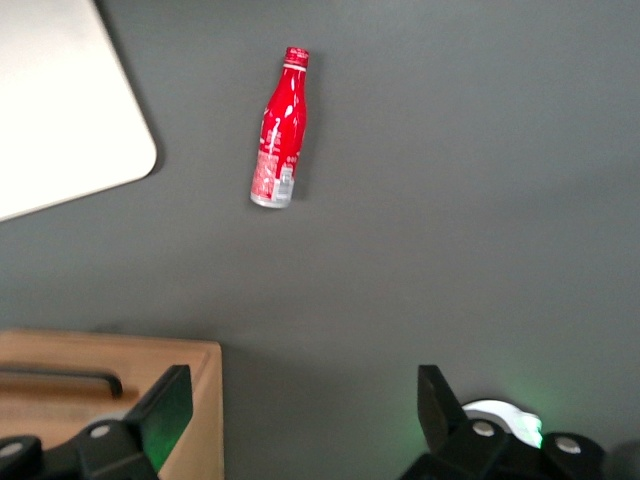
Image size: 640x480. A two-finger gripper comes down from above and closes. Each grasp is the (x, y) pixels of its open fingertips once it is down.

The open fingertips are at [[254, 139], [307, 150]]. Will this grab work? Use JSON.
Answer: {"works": true}

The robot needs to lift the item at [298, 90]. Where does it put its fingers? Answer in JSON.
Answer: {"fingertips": [[254, 123], [312, 136]]}

